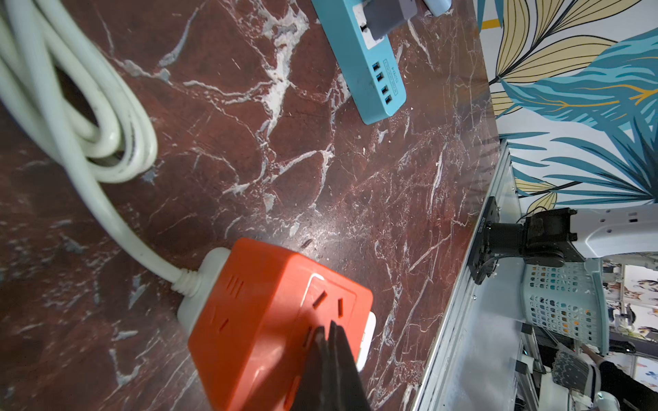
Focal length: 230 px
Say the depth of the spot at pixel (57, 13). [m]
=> about 0.092 m
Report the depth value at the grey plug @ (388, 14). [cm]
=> about 19.9 cm
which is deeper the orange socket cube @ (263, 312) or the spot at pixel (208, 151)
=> the spot at pixel (208, 151)
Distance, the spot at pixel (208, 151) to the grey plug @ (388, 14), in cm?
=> about 18.5 cm
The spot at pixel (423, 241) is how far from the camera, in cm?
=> about 34.4 cm
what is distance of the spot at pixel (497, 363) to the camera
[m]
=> about 0.569 m
